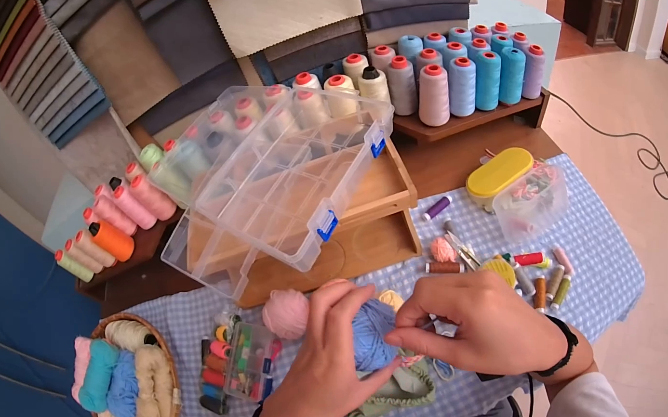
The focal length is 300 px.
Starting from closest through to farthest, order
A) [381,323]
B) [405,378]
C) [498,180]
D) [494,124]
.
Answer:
[381,323], [405,378], [498,180], [494,124]

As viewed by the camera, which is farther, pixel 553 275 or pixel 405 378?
pixel 553 275

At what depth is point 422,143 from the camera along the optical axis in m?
0.582

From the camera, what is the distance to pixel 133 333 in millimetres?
409

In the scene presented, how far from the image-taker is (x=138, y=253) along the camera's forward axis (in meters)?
0.507

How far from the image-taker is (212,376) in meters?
0.402

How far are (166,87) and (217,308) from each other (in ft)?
1.350

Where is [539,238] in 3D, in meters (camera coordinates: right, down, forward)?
(0.352, 0.052, 0.417)

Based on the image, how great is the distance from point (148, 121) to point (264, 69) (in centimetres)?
25.8

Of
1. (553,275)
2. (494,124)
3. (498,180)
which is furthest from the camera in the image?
(494,124)

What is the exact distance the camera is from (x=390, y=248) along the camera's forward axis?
0.476m

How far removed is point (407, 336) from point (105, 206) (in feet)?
1.922

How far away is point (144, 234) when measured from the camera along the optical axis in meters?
0.523

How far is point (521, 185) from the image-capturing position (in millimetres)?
440

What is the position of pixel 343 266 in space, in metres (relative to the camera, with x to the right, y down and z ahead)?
(0.015, 0.094, 0.476)

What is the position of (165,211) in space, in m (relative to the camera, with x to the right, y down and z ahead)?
(-0.328, 0.006, 0.510)

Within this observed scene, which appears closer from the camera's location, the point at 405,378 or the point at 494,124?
the point at 405,378

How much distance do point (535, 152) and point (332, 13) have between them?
47.3 centimetres

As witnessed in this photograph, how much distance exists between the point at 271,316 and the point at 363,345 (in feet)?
0.708

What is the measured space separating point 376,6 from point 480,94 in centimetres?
23.6

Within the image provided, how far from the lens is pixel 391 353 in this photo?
0.759ft

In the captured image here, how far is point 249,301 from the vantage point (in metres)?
0.487

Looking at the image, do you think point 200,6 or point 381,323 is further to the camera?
point 200,6
